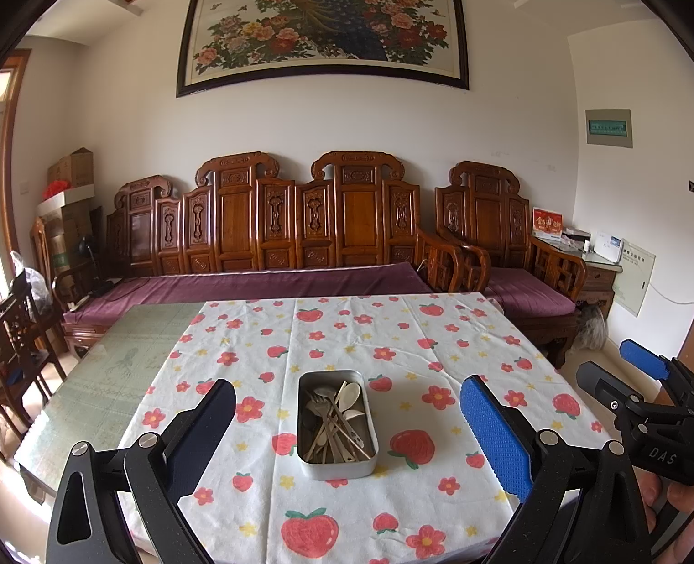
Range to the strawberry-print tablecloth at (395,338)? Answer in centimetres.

72.1 centimetres or so.

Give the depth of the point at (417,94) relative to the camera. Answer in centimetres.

Its depth is about 136.8 centimetres.

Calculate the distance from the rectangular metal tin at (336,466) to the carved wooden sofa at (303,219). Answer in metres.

1.350 metres or so.

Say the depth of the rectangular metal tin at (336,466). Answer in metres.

About 0.334 metres from the camera.

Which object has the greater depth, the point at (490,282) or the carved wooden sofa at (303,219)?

The carved wooden sofa at (303,219) is further.

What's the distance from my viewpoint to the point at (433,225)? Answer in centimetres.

Somewhere near 163.2 centimetres.

